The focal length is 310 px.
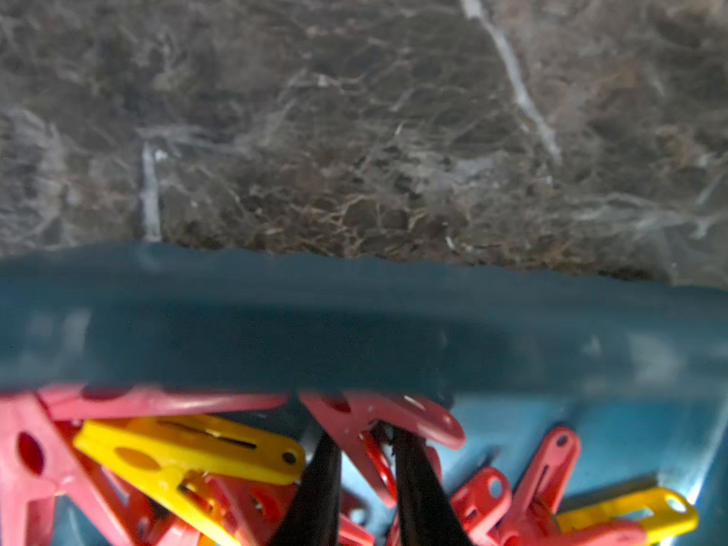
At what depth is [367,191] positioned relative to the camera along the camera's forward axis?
0.268 feet

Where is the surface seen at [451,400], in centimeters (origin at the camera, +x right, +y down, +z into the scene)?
(2.6, 3.6, 9.3)

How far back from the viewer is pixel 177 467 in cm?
8.0

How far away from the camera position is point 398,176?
81mm

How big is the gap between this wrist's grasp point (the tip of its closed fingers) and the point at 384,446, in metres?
0.006

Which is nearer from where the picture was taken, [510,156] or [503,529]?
[510,156]

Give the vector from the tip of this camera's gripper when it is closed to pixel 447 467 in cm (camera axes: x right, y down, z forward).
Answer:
(2.7, 1.2, 0.6)

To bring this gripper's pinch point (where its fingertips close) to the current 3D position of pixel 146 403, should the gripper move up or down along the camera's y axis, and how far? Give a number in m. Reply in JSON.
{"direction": "up", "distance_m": 0.019}

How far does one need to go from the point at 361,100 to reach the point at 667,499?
0.549ft

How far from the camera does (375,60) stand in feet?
0.24

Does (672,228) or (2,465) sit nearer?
(2,465)

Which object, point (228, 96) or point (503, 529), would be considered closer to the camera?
point (228, 96)

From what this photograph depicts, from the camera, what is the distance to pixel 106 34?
67 mm

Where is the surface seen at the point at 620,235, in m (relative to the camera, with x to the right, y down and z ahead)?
(0.078, -0.011, 0.093)

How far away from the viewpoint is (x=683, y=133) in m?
0.09

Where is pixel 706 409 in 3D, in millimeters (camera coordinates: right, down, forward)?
(120, 45, 108)

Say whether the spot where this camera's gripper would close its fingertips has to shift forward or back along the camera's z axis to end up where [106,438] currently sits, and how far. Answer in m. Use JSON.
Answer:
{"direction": "back", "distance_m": 0.021}

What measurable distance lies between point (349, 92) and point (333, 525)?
0.10m

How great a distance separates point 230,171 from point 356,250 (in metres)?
0.04

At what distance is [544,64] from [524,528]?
131 mm

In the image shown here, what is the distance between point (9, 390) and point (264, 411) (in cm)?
5.6

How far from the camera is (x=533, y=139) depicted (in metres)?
0.08

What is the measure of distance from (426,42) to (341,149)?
3.2 cm

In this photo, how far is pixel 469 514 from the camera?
0.337 feet

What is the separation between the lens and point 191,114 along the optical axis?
0.07 m
